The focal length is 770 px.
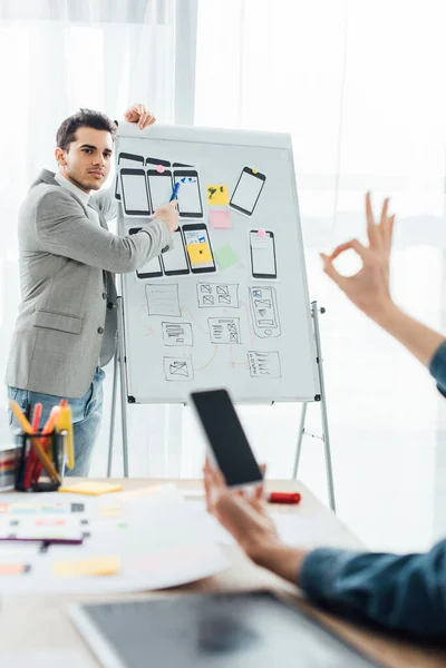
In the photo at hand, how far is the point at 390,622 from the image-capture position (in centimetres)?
84

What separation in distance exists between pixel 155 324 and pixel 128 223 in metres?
0.36

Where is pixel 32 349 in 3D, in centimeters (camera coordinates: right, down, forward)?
(-64, 5, 259)

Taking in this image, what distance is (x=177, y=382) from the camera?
8.32 feet

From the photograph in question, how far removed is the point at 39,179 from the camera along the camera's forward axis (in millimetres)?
2703

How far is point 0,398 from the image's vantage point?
305 cm

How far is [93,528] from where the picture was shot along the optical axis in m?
1.18

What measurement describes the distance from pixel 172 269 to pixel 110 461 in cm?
78

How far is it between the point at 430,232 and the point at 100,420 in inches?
62.2

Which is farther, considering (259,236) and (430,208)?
(430,208)

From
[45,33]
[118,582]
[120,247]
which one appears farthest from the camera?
[45,33]

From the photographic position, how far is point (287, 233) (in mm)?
2727

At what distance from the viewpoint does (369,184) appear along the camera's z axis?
320 cm

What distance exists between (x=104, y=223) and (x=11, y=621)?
2.09m

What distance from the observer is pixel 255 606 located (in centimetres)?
92

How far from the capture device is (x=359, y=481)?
10.8 feet

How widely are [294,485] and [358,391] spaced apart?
1.73 m

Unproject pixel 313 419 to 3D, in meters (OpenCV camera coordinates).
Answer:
(0.38, 0.36, 3.21)

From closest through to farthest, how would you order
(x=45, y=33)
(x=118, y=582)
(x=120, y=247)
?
(x=118, y=582), (x=120, y=247), (x=45, y=33)

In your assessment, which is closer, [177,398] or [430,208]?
[177,398]

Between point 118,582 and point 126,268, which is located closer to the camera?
point 118,582

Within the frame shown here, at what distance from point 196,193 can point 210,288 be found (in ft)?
1.13

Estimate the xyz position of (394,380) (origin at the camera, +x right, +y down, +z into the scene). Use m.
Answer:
(0.73, 0.20, 3.25)
